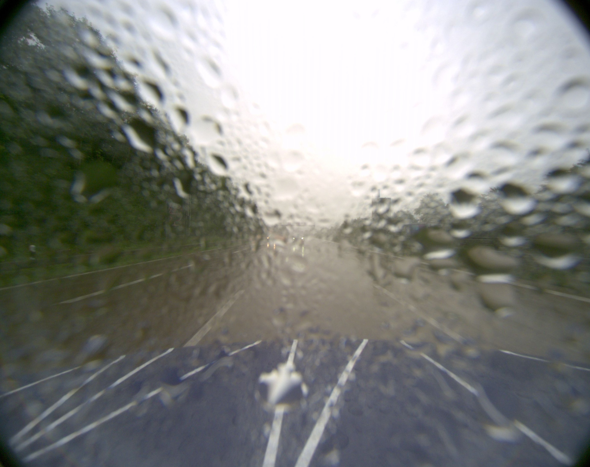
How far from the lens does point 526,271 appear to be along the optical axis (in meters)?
6.87

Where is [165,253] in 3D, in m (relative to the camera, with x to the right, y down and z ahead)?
(-12.42, 1.69, 19.65)

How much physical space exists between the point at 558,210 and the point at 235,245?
41.8m

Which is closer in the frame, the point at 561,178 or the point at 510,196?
the point at 561,178

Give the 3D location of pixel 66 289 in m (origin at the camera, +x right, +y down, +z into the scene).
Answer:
(-7.73, 1.79, 6.96)

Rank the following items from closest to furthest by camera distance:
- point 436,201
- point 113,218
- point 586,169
1. point 113,218
2. point 586,169
3. point 436,201

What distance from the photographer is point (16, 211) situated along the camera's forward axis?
441 inches

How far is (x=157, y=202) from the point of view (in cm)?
2679

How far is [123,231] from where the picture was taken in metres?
17.9

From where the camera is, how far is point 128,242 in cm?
1807

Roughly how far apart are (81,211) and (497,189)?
171ft

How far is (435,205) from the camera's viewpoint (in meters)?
49.4

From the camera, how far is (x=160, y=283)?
24.5 ft

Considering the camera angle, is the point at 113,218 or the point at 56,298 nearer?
the point at 56,298

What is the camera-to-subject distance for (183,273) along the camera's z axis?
373 inches

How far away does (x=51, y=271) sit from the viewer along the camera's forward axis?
30.0 feet

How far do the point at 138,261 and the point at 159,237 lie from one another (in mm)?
8201

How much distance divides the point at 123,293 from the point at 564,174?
4257 centimetres

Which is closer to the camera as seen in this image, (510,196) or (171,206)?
(171,206)

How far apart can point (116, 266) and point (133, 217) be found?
27.9ft

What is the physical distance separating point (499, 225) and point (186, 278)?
145ft

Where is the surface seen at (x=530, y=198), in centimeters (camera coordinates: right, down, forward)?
(3068, -483, 2708)

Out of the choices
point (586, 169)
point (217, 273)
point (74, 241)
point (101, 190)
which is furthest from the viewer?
point (586, 169)
